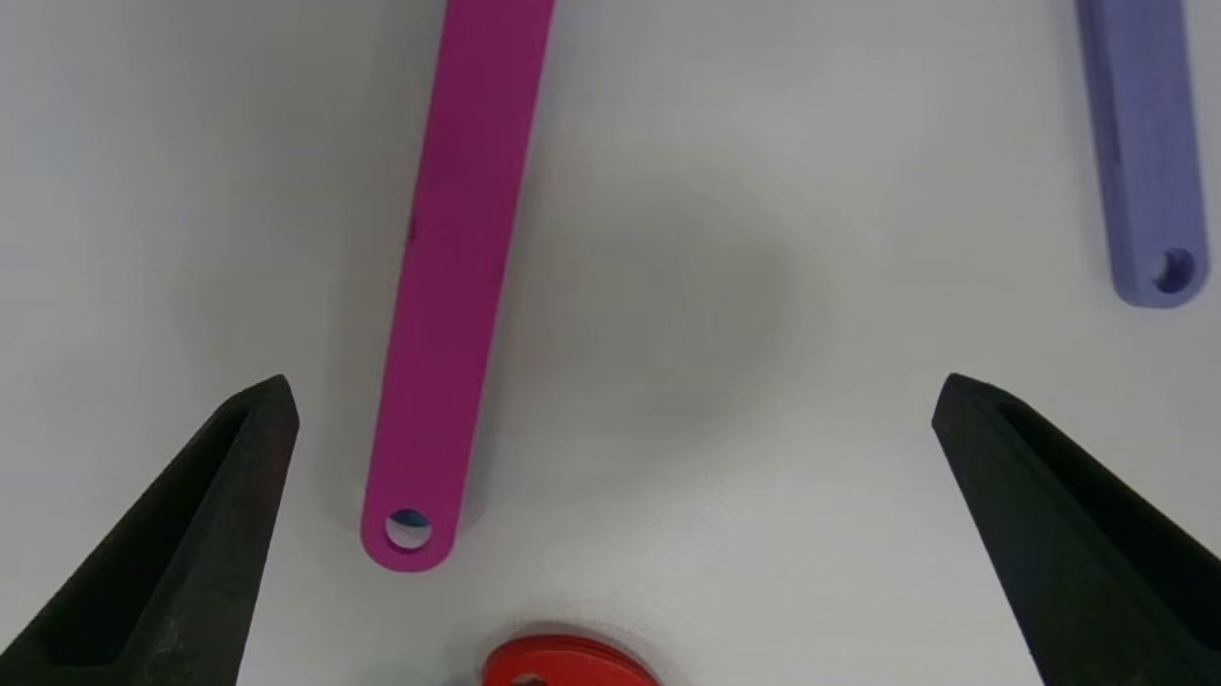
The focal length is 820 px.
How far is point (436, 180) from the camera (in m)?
0.156
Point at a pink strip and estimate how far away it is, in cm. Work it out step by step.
Location: (423, 453)
Edges: (402, 264), (501, 282)
Size in the image = √((501 − 402)² + (282 − 264)²) = 101 px
Real size ≈ 1.9 cm
Distance = focal length × real size / size in the image = 820 × 1.9 / 101 = 15.4 cm
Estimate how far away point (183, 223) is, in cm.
16.7
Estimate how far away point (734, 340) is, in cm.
18.2
